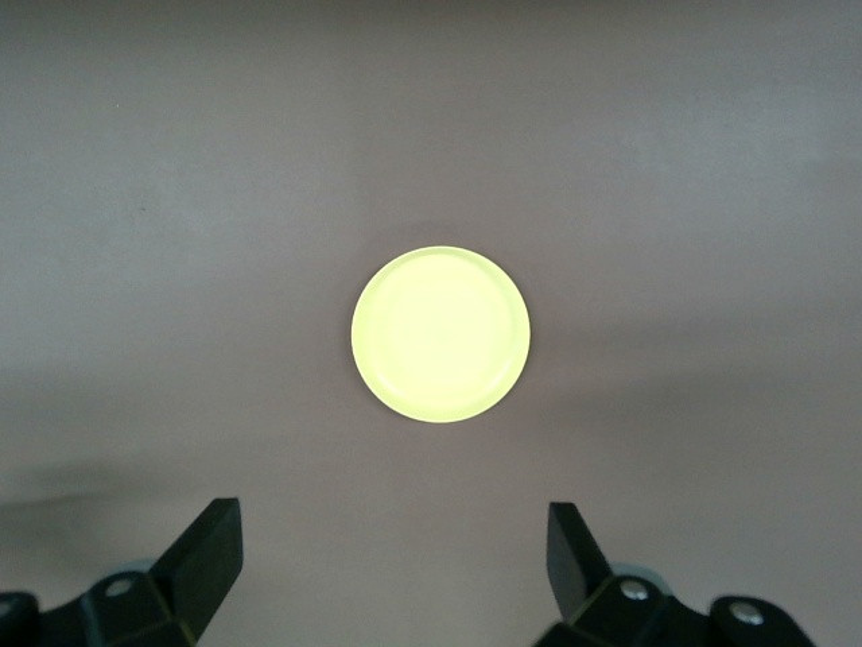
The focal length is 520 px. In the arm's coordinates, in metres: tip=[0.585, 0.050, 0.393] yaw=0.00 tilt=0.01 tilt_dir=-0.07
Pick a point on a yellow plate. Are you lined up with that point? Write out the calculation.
Yellow plate: at (441, 332)
Spot straight below the gripper: (416, 339)
Error right in the picture ~ 0.026 m
Error up in the picture ~ 0.007 m
Picture right, in the arm's axes = (cos(yaw), sin(yaw)) = (cos(0.00), sin(0.00)) = (1.000, 0.000)
Picture up, in the arm's axes = (-sin(yaw), cos(yaw)) = (0.000, 1.000)
Move = error right * picture right + error up * picture up = 0.026 * (1.000, 0.000) + 0.007 * (0.000, 1.000) = (0.026, 0.007) m
Target = tip + move = (0.585, 0.050) + (0.026, 0.007) = (0.611, 0.057) m
Distance to move = sqrt(0.026**2 + 0.007**2) = 0.027 m
Lined up (within 0.02 m)? 0.027 >= 0.02, so no
